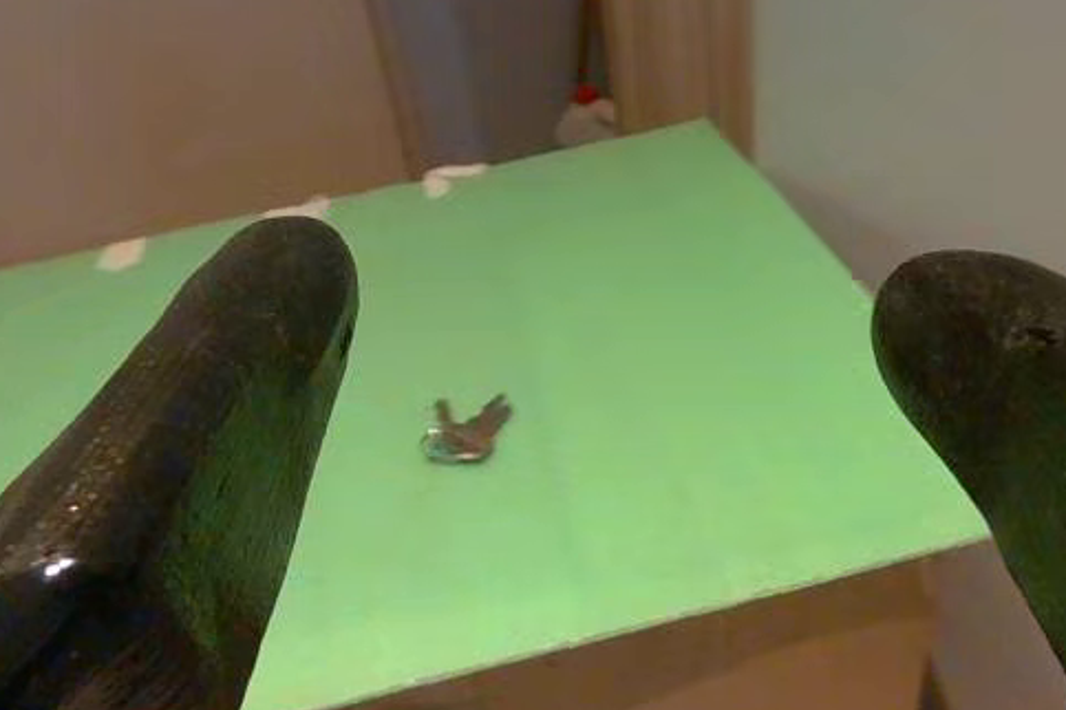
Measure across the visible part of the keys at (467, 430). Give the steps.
True size ~ 4.0 cm
Edges: (421, 434), (502, 428)
Apparent size = sqrt((502 - 421)**2 + (434 - 428)**2) = 81 px
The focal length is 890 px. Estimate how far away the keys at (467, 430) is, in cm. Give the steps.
Depth = focal length * true size / apparent size = 890 * 4.0 / 81 = 44.0 cm
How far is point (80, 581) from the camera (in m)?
0.06
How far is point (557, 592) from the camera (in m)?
0.34
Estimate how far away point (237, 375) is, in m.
0.07
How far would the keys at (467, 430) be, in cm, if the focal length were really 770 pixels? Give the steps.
Depth = focal length * true size / apparent size = 770 * 4.0 / 81 = 38.0 cm
